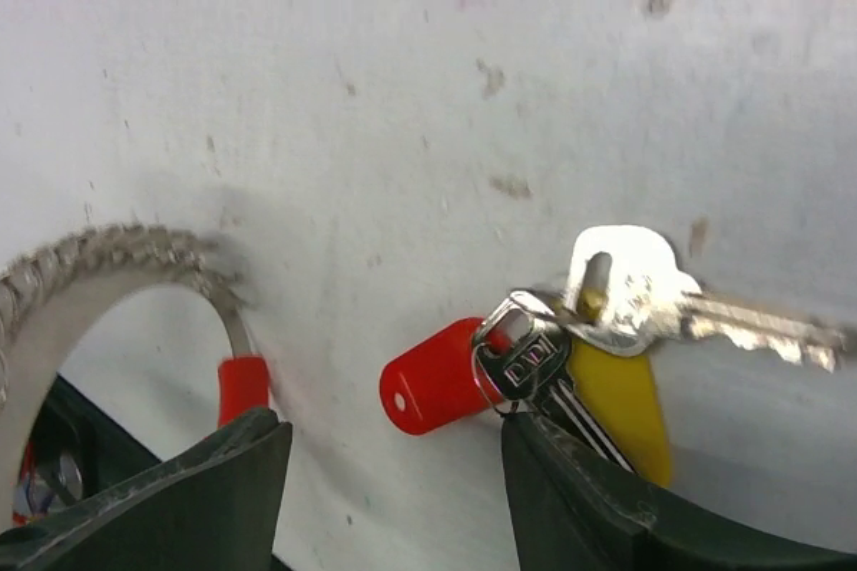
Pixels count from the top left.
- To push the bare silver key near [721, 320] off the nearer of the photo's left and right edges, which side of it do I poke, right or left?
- left
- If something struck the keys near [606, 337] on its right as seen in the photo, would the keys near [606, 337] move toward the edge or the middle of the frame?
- the middle
